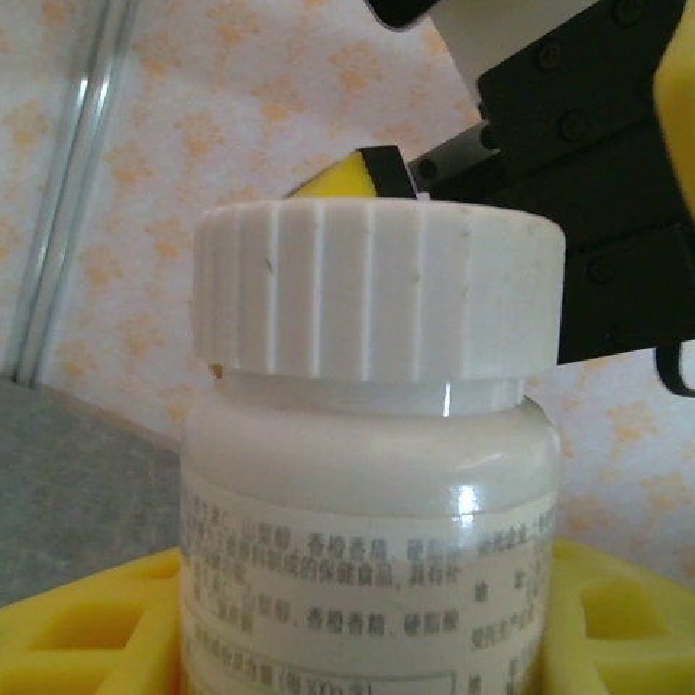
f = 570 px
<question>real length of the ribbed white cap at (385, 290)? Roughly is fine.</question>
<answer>It's 0.04 meters long.</answer>
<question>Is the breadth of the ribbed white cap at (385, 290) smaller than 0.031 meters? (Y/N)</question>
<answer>Y.</answer>
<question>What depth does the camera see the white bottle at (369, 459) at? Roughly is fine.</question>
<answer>Its depth is about 0.05 meters.</answer>
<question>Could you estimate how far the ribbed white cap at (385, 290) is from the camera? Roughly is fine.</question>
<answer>The ribbed white cap at (385, 290) sits about 0.05 meters away.</answer>
